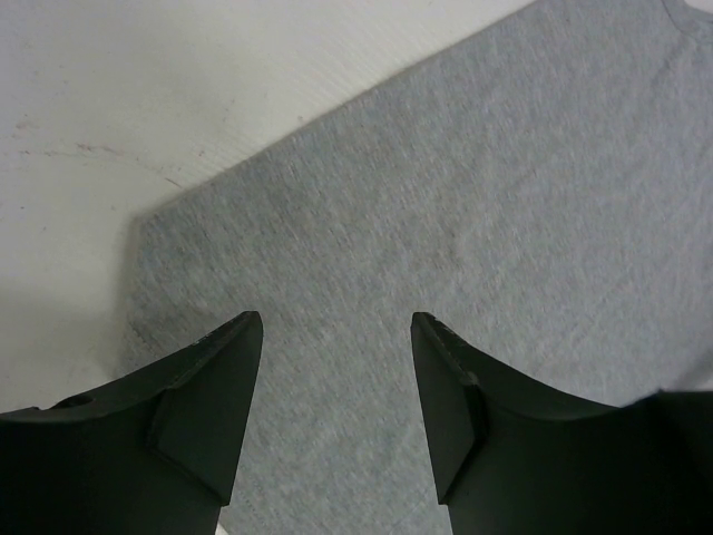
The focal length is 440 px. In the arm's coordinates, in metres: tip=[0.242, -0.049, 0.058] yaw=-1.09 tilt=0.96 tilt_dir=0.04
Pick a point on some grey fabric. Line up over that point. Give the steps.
Grey fabric: at (516, 190)
Where the gripper would land: (279, 307)
Error right in the picture ~ 0.151 m
Error up in the picture ~ 0.062 m
Picture right, in the arm's axes = (cos(yaw), sin(yaw)) = (cos(-1.09), sin(-1.09)) = (0.462, -0.887)
Picture up, in the arm's axes = (-sin(yaw), cos(yaw)) = (0.887, 0.462)
Move = error right * picture right + error up * picture up = 0.151 * (0.462, -0.887) + 0.062 * (0.887, 0.462) = (0.125, -0.105) m
New position = tip + move = (0.242, -0.049) + (0.125, -0.105) = (0.367, -0.154) m
Length of the move = sqrt(0.125**2 + (-0.105)**2) = 0.163 m
Already lined up (within 0.02 m)? 0.163 >= 0.02, so no
